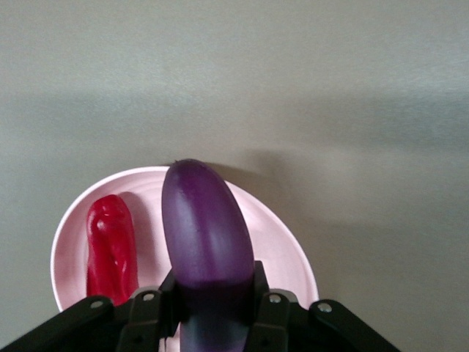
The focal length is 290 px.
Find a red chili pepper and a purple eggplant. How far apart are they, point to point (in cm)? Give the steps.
Red chili pepper: at (111, 249), depth ≈ 19.3 cm
Purple eggplant: at (205, 227), depth ≈ 11.2 cm
Offset across the image ≈ 7.9 cm
Depth offset = 19.3 − 11.2 = 8.1 cm
Total distance = √(offset across the image² + depth offset²) = √(7.9² + 8.1²) = 11.3 cm
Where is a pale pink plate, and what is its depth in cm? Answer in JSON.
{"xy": [285, 246], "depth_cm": 18.6}
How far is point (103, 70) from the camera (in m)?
0.196
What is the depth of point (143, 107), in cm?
19.7
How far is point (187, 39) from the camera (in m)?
0.180
